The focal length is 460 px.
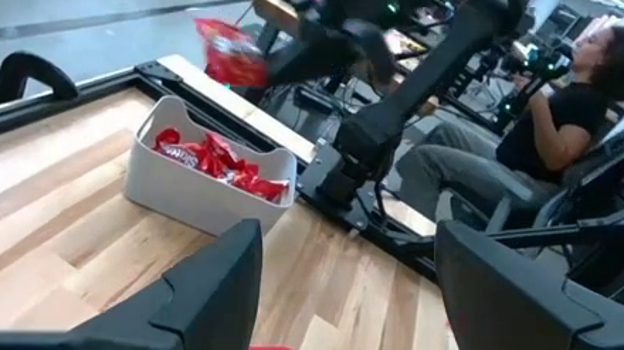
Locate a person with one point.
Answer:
(565, 118)

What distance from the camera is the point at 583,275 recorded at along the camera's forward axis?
25.46 inches

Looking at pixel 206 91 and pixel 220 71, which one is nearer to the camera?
pixel 220 71

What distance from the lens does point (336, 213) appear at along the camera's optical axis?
0.702 meters

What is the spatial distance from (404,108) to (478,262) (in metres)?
0.592

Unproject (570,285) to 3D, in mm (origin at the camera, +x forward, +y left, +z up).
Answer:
(74, -42, -18)

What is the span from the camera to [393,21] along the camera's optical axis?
0.435 m

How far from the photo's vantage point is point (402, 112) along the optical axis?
0.657m

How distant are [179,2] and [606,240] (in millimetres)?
3711

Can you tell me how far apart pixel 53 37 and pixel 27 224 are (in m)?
2.334

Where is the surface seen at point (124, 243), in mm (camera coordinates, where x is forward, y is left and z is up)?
(482, 197, -71)

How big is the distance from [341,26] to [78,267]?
0.336 m

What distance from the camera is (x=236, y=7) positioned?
167.50 inches

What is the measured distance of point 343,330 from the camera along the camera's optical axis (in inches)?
21.37

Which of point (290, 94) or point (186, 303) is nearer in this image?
point (186, 303)

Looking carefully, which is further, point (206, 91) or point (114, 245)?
point (206, 91)

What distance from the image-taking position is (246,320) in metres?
0.088

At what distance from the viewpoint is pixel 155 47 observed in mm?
2847
